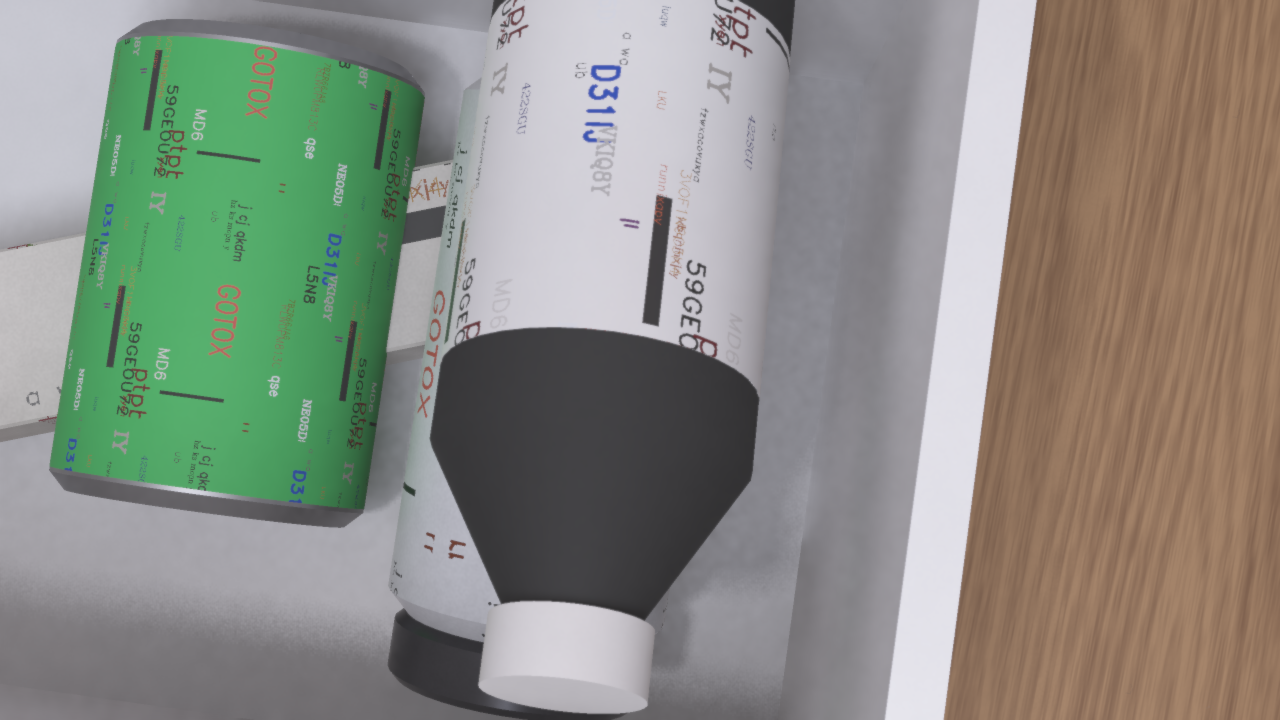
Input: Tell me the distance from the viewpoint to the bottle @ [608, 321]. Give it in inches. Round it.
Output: 15
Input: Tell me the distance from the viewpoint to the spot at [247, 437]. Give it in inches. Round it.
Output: 19
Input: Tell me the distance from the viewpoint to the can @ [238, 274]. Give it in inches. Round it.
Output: 19
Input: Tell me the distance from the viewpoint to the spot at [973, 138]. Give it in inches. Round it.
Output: 13
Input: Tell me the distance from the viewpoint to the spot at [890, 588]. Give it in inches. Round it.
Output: 13
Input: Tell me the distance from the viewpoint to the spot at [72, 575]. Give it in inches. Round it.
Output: 21
